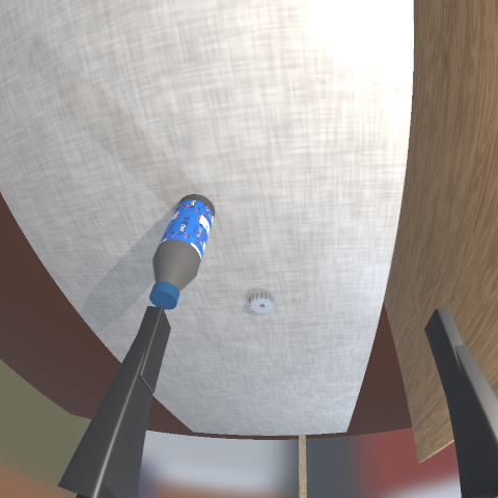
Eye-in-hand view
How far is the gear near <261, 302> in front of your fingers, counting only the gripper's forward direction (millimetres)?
About 277 millimetres along the axis.

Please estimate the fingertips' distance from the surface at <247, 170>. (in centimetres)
29.8 centimetres away.

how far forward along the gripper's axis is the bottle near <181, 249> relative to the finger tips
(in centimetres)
17.5 centimetres in the pointing direction.

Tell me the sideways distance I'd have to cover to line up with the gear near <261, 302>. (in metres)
It comes to 0.039 metres left.

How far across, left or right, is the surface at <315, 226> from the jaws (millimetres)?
Approximately 42 millimetres right.

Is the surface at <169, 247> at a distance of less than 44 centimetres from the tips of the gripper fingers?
Yep.

